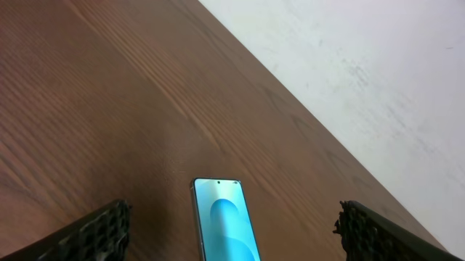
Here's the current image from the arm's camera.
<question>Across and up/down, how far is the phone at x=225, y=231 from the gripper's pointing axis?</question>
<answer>left 0.009 meters; down 0.131 meters</answer>
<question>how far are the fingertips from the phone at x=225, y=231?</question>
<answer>0.168 meters</answer>
